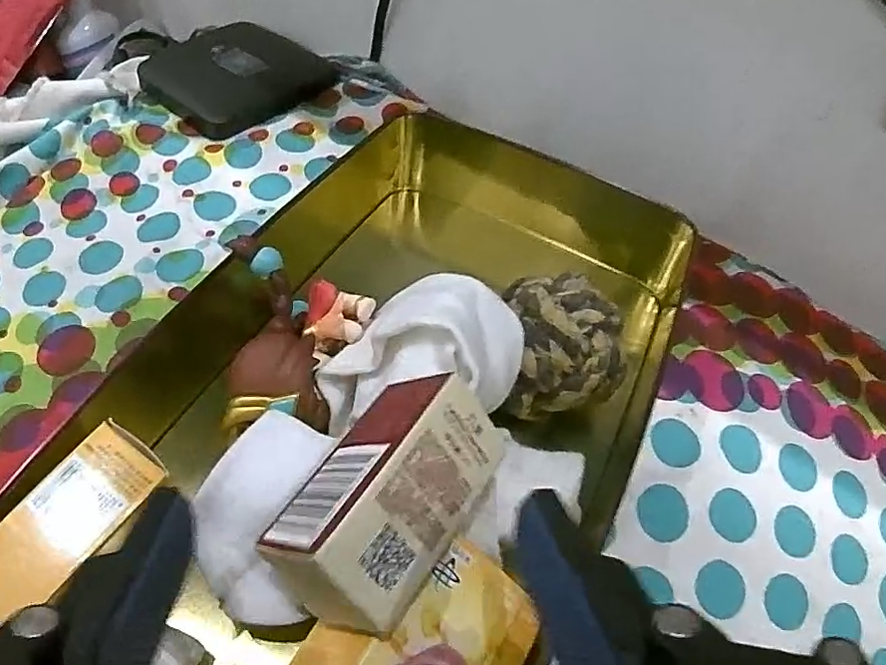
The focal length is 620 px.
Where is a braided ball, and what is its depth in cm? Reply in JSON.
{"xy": [565, 343], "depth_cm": 20.1}
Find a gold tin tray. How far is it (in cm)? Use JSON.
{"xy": [551, 172], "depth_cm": 26.1}
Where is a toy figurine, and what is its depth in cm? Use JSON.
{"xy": [296, 343], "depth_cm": 20.3}
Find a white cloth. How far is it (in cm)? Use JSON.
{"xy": [436, 333], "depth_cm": 17.4}
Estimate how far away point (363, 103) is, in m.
0.374
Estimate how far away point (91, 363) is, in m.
0.253
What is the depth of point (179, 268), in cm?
28.9
